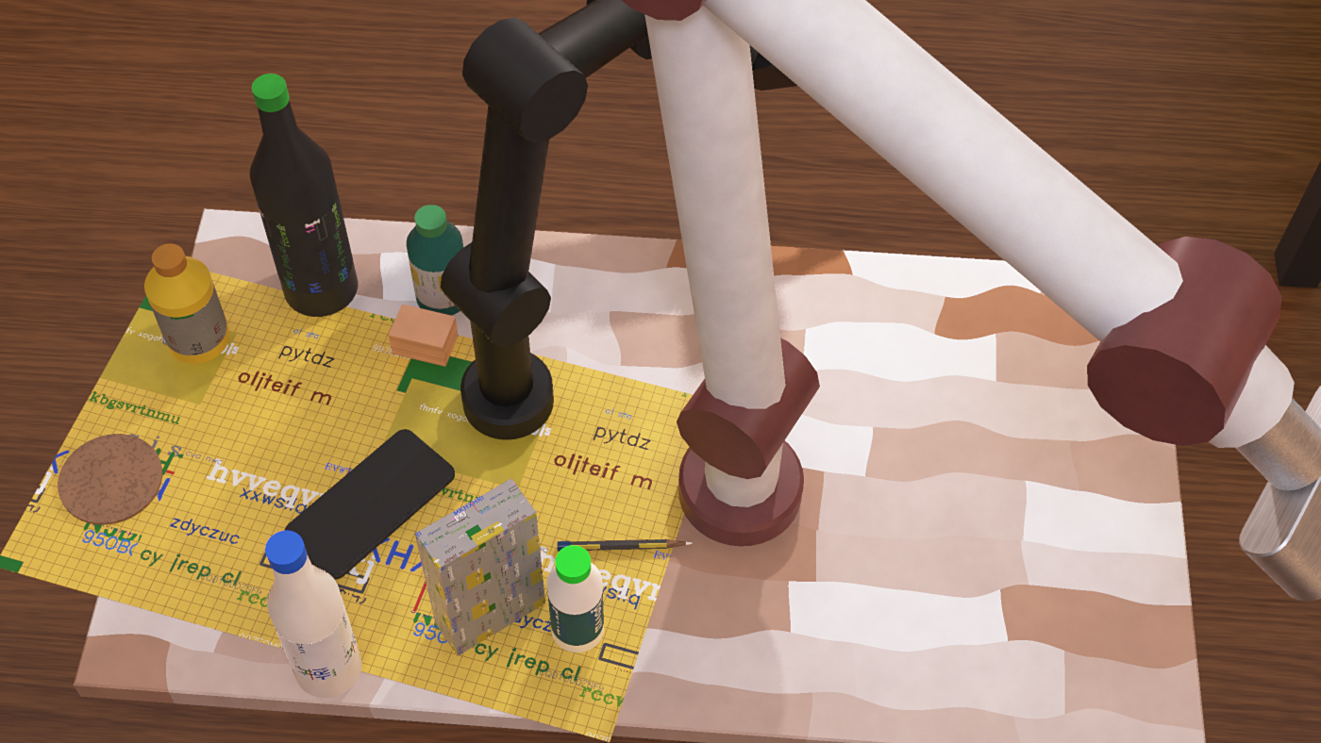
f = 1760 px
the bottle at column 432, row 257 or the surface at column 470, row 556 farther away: bottle at column 432, row 257
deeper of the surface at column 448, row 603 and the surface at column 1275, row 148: surface at column 1275, row 148
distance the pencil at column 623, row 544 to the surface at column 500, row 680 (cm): 17
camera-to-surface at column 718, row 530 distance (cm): 162
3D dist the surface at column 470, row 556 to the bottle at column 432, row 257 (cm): 37
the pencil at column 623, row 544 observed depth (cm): 163
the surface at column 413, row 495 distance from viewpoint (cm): 166
